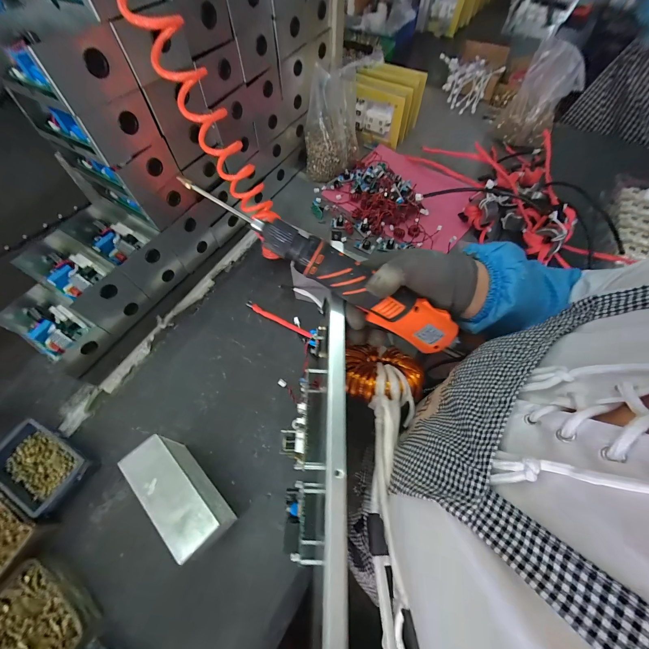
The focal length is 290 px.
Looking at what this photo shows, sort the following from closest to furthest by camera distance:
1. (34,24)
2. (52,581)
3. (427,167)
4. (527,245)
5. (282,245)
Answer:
(282,245) → (52,581) → (34,24) → (527,245) → (427,167)

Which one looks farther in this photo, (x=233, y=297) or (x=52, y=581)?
(x=233, y=297)

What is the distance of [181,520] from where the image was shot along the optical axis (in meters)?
0.38

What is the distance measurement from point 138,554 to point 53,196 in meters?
0.93

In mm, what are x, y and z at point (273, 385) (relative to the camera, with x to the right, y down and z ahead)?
(-104, 124, 586)

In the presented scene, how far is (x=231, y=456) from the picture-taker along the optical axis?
519mm

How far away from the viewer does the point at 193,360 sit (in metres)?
0.61

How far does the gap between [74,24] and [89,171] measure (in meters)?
0.22

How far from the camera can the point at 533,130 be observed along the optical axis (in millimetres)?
923

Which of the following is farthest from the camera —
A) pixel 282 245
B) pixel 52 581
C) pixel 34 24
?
pixel 34 24

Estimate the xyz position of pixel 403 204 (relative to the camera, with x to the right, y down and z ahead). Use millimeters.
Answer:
(212, -324, 779)

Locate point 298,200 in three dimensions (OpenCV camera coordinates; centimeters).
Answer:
(-7.5, -35.9, 83.3)

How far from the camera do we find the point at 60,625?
396mm

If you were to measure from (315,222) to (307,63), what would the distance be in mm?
403

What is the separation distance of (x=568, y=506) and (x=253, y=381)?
52.1 centimetres

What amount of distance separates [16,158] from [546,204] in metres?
1.38

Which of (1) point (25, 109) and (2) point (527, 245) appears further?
(2) point (527, 245)

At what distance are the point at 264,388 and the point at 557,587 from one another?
51.0 centimetres

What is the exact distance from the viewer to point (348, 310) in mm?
310

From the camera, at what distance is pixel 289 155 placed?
89.7 cm

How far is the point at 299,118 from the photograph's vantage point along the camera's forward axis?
0.84 metres

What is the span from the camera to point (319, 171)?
0.88 m
